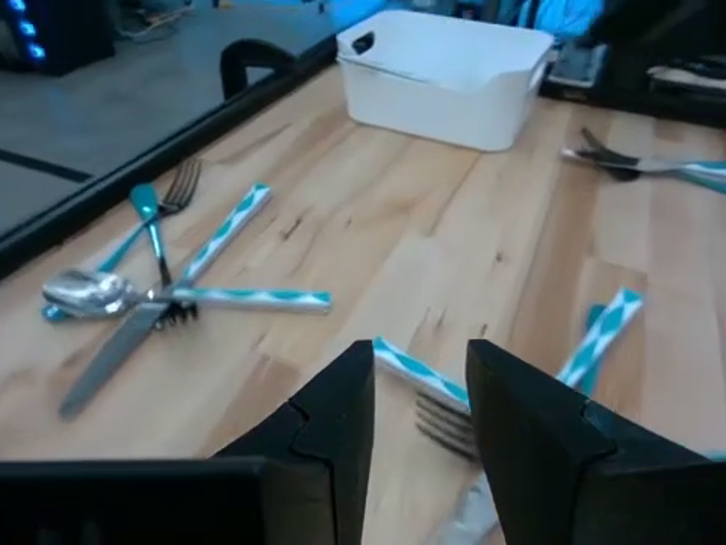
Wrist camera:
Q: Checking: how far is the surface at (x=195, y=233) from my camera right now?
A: 37.7 centimeters
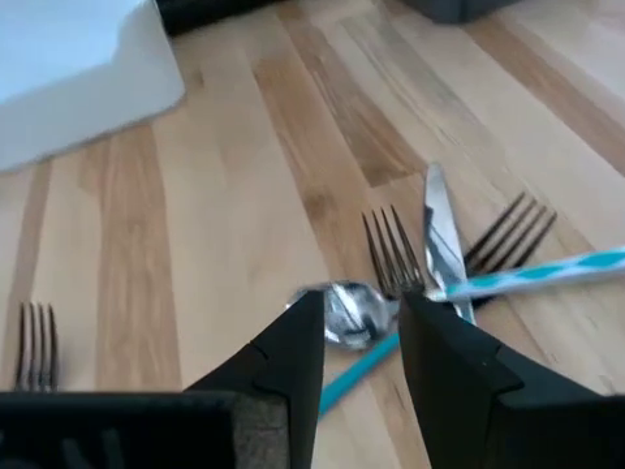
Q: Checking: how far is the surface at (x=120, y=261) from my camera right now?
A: 26.9 centimeters
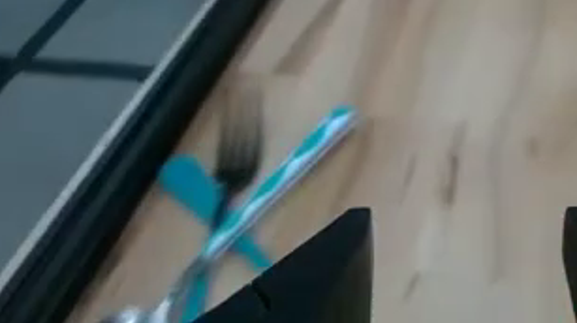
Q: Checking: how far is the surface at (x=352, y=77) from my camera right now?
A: 34.2 centimeters
